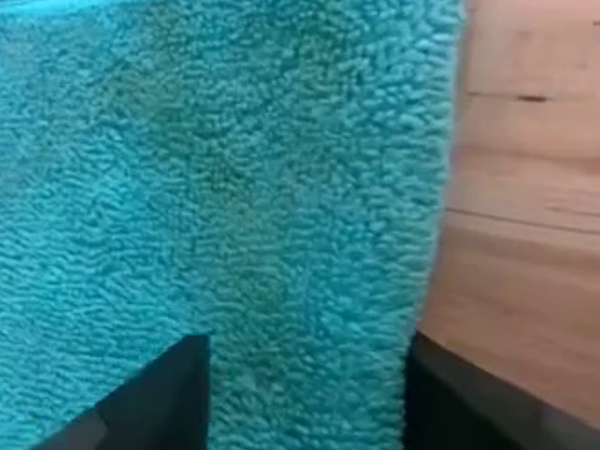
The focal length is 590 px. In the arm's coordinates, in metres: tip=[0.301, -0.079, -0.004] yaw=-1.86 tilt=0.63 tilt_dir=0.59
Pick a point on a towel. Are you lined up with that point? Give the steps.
Towel: at (186, 201)
Going straight down, the gripper lands at: (310, 357)
Gap right in the image ~ -0.024 m
Gap up in the image ~ 0.029 m
Image right, in the arm's axes = (cos(yaw), sin(yaw)) = (cos(-1.86), sin(-1.86)) = (-0.285, -0.958)
Image up, in the arm's axes = (-sin(yaw), cos(yaw)) = (0.958, -0.285)
Move = gap right * image right + gap up * image up = -0.024 * (-0.285, -0.958) + 0.029 * (0.958, -0.285) = (0.035, 0.015) m
Target = tip + move = (0.301, -0.079) + (0.035, 0.015) = (0.336, -0.064) m
Length of the move = sqrt(0.035**2 + 0.015**2) = 0.038 m
Lined up (within 0.02 m)? 0.038 >= 0.02, so no
